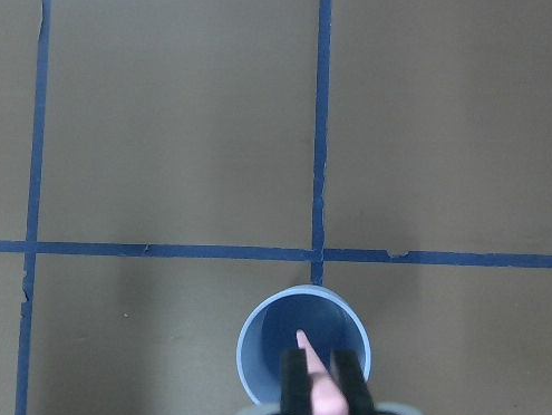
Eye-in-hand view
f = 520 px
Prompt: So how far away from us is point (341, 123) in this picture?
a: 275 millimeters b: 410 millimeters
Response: b

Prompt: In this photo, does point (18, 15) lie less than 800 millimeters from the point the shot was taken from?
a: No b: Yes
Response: b

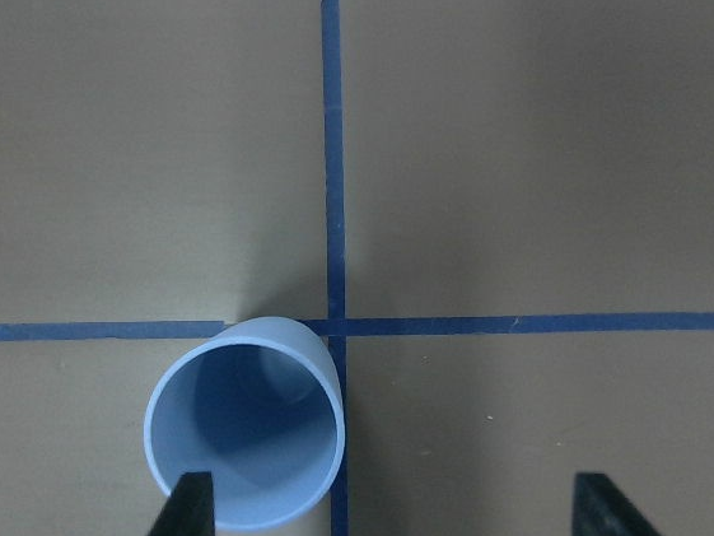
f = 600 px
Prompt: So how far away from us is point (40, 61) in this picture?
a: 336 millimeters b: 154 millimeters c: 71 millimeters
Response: a

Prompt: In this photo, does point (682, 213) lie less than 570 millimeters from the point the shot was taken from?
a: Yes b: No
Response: a

